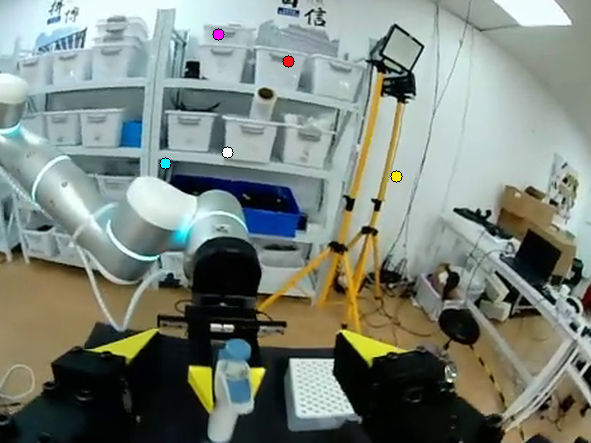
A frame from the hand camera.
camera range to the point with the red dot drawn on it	4.5 feet
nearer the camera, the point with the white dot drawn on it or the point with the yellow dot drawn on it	the point with the white dot drawn on it
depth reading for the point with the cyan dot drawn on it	6.0 feet
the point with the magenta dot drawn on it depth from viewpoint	4.3 feet
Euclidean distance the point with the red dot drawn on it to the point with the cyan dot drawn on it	3.6 feet
